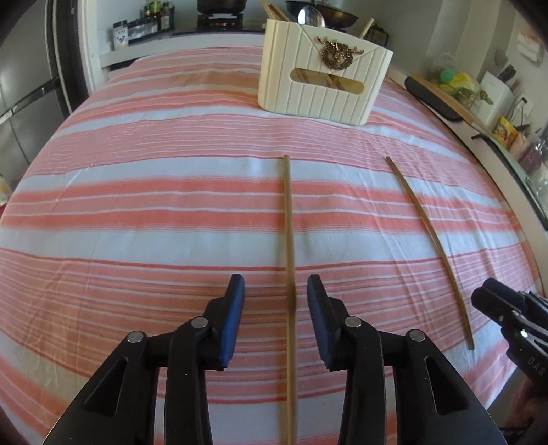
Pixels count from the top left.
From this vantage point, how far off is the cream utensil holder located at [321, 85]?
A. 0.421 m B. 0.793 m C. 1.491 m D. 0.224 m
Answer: D
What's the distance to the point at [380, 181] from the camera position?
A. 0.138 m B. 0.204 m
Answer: B
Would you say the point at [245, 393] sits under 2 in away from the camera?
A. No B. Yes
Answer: A
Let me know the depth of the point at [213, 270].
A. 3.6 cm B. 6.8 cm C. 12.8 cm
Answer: C
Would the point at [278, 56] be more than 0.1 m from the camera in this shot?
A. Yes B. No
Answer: A
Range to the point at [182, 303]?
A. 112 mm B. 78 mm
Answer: A
